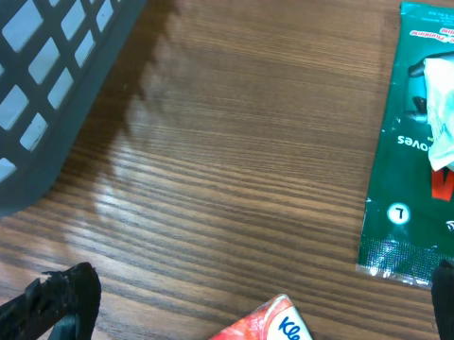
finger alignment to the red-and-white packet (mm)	1 right and 82 down
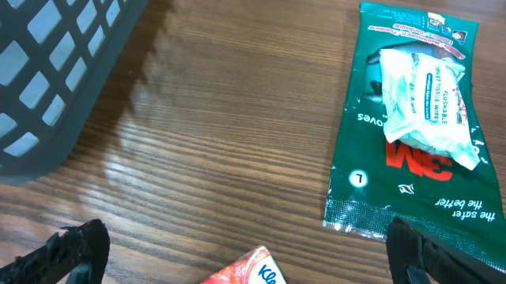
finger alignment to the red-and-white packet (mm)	2 right and 83 down
